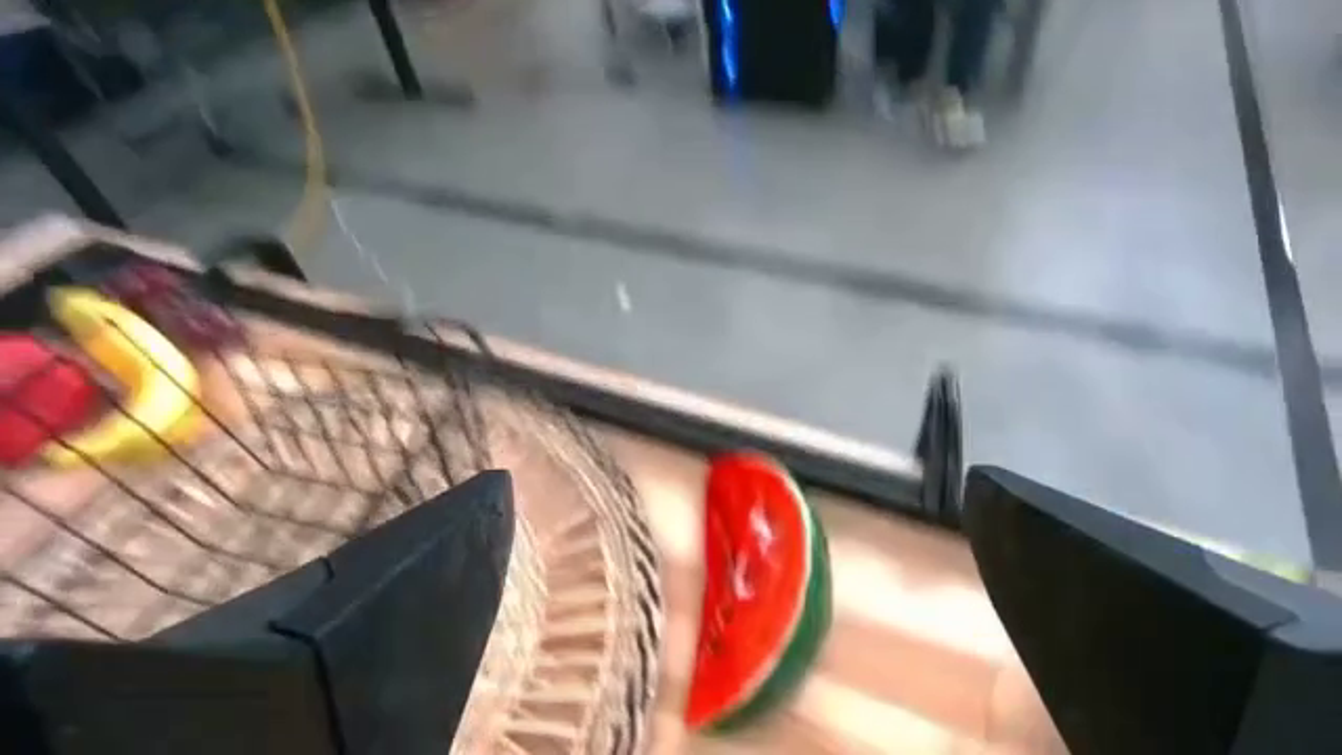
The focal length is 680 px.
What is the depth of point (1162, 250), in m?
1.858
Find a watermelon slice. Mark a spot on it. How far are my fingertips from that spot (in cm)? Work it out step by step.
Where the fingertips would meet: pixel (750, 493), depth ~ 10.9 cm
Watermelon slice: pixel (755, 567), depth ~ 32.8 cm
Ahead = object depth - fingertip depth = 32.8 - 10.9 = 21.9 cm
Right of the fingertips ~ 2.4 cm
Down from the fingertips ~ 7.3 cm
Distance = sqrt(ahead**2 + right**2 + down**2) = sqrt(21.9**2 + 2.4**2 + 7.3**2) = 23.2 cm
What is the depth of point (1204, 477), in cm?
135.2
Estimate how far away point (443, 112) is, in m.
2.730
